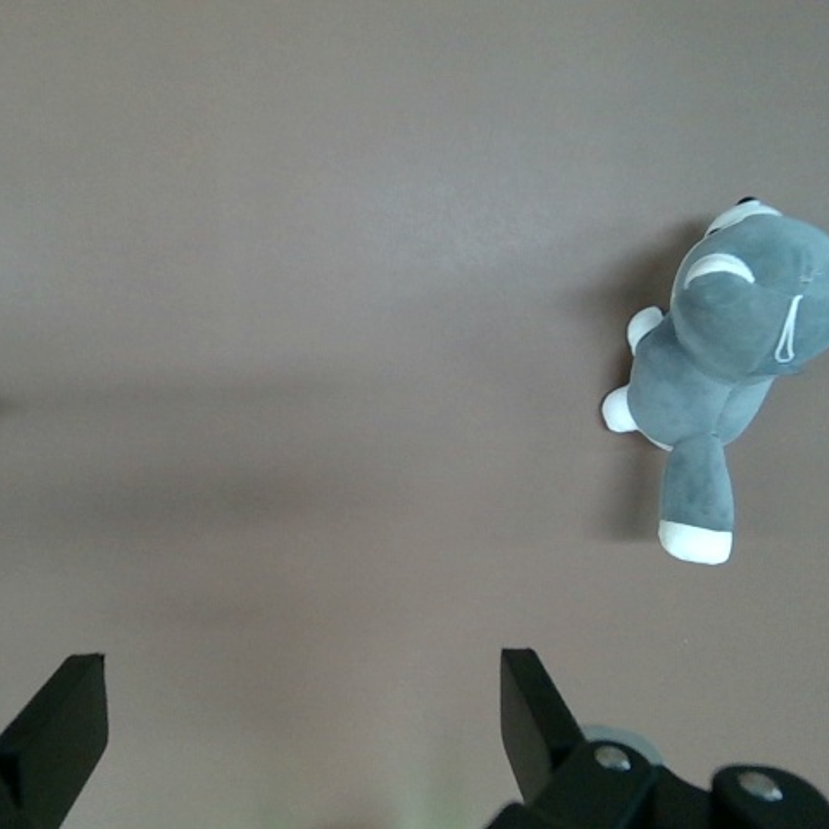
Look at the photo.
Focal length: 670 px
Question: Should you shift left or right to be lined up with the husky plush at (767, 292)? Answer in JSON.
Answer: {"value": "right"}

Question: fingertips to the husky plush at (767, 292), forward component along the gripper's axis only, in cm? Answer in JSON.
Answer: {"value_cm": 28.3}

